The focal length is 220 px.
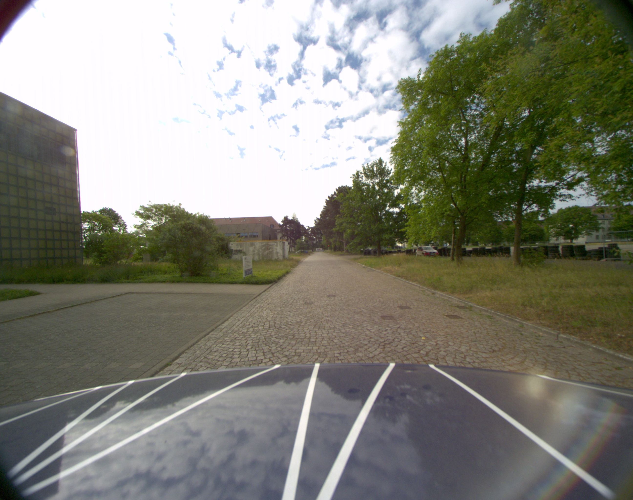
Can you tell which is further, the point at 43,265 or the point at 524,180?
the point at 43,265

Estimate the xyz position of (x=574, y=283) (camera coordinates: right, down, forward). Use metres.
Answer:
(7.46, 0.91, 6.45)

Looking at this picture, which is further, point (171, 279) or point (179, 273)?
point (179, 273)

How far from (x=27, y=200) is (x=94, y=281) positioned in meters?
8.17

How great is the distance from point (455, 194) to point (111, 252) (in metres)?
18.0

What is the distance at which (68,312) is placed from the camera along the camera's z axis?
5981 mm

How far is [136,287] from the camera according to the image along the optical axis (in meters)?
9.84

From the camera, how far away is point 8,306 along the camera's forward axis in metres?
6.72

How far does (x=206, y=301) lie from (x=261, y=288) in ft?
9.50

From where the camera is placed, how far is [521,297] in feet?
17.9

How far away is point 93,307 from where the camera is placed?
6577 millimetres

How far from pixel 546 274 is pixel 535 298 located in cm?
351

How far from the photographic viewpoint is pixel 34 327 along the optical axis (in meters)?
4.99

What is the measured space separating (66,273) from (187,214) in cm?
1481

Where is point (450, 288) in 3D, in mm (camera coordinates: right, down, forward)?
(4600, 1234, 7673)

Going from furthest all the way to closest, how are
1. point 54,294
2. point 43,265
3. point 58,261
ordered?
point 58,261 > point 43,265 > point 54,294

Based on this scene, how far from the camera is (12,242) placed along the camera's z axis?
12289 millimetres

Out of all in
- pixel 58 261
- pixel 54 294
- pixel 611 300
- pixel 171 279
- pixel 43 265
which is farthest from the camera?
pixel 58 261

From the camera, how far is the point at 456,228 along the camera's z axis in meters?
12.4

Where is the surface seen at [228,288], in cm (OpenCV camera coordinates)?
(-395, 158, 986)

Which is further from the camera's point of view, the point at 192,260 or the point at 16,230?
the point at 16,230

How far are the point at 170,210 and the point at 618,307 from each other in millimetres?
29232

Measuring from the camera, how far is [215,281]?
1077cm
